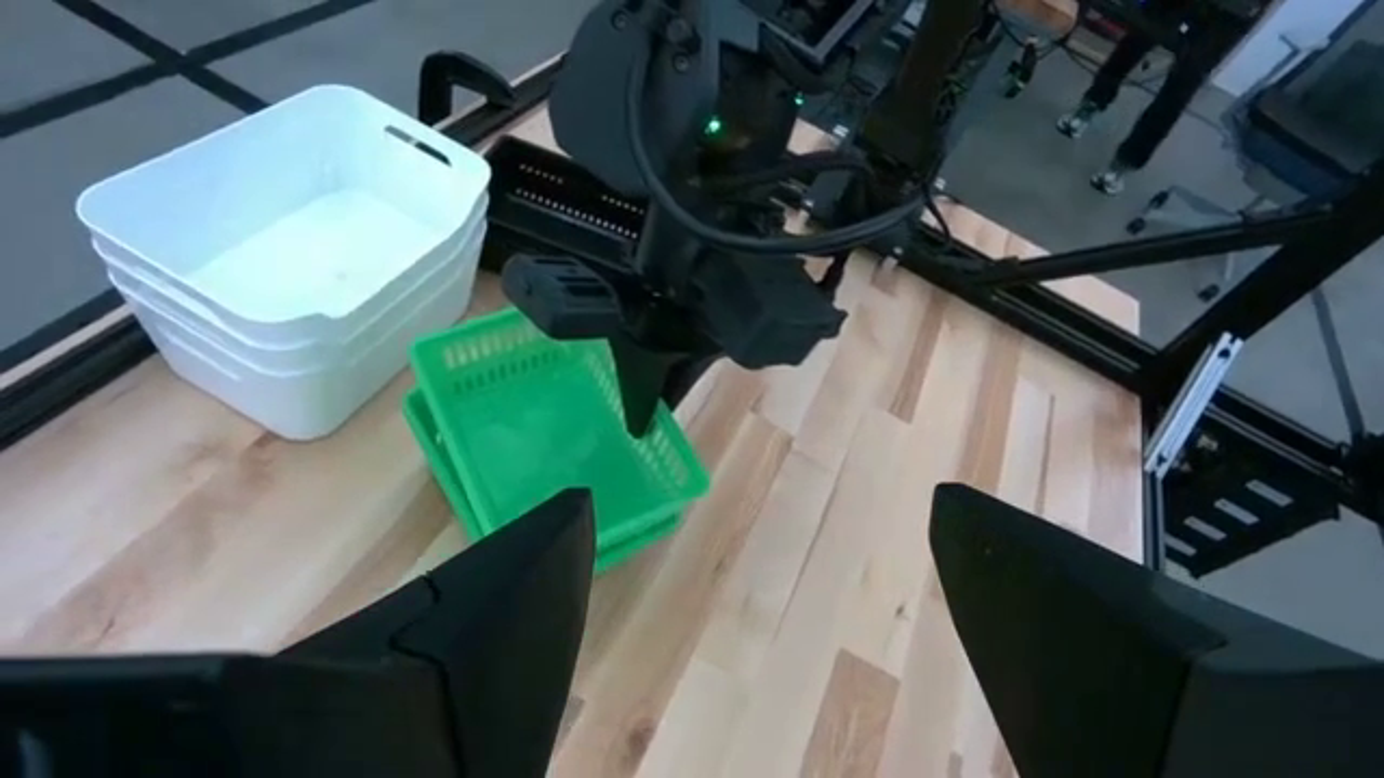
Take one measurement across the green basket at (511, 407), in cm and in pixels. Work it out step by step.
True span ≈ 17.3 cm
Edge pixels: (482, 318), (619, 560)
Span in the image = √((619 − 482)² + (560 − 318)²) = 278 px
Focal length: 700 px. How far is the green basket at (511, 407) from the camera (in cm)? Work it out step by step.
Depth = focal length × true span / span in the image = 700 × 17.3 / 278 = 43.6 cm
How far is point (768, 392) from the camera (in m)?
0.597
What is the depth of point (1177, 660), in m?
0.057
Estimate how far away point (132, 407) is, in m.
0.427
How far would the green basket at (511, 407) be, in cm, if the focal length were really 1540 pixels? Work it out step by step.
Depth = focal length × true span / span in the image = 1540 × 17.3 / 278 = 95.8 cm
